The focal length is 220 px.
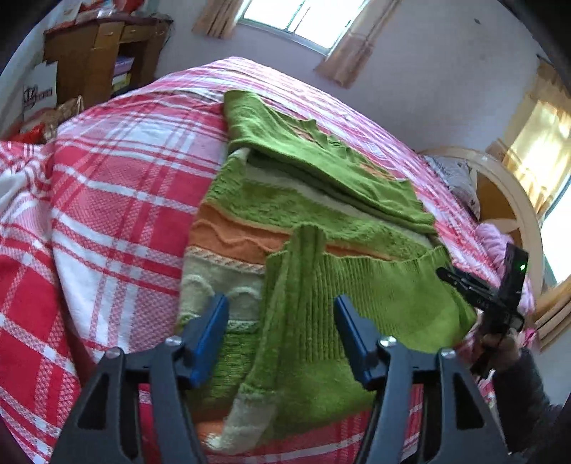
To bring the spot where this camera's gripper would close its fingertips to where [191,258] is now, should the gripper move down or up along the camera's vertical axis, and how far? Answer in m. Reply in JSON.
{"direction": "up", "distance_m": 0.026}

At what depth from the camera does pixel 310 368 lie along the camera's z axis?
4.21 inches

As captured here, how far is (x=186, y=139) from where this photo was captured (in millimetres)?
174

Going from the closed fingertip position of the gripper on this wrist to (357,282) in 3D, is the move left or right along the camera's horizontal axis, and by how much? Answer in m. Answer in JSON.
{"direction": "right", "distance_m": 0.061}

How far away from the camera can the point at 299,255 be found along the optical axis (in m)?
0.132

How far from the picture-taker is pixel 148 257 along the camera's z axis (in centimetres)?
10.8

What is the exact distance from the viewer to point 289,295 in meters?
0.118

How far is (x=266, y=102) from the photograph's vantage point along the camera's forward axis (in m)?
0.355

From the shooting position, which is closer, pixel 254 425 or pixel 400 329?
pixel 254 425

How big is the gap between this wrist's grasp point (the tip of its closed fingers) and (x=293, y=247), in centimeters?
3.3

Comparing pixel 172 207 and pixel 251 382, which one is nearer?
pixel 251 382

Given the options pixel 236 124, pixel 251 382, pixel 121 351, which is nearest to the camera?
pixel 121 351

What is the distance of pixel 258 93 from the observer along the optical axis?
14.90 inches

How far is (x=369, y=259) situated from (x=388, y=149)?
72.3 cm

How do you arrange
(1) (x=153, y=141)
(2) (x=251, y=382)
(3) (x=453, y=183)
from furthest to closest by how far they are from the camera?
(3) (x=453, y=183) → (1) (x=153, y=141) → (2) (x=251, y=382)

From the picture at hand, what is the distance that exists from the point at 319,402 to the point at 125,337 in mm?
108

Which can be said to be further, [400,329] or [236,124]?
[236,124]

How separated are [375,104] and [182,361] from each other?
240.5 centimetres

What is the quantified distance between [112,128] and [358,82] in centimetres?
220.0

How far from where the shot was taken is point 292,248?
132 millimetres

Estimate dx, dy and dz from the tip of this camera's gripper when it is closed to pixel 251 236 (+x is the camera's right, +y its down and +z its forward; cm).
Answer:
(-1.7, -3.9, 1.2)

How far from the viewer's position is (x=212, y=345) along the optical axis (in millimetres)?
81

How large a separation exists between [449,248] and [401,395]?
0.490 meters

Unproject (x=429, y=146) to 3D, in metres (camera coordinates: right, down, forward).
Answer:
(1.603, -1.015, 1.733)

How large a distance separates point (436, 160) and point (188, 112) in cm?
179.0

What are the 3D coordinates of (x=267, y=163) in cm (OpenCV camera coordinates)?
(-1.0, -7.2, 18.9)

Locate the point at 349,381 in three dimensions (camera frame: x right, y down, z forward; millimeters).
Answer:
(43, 83, 107)
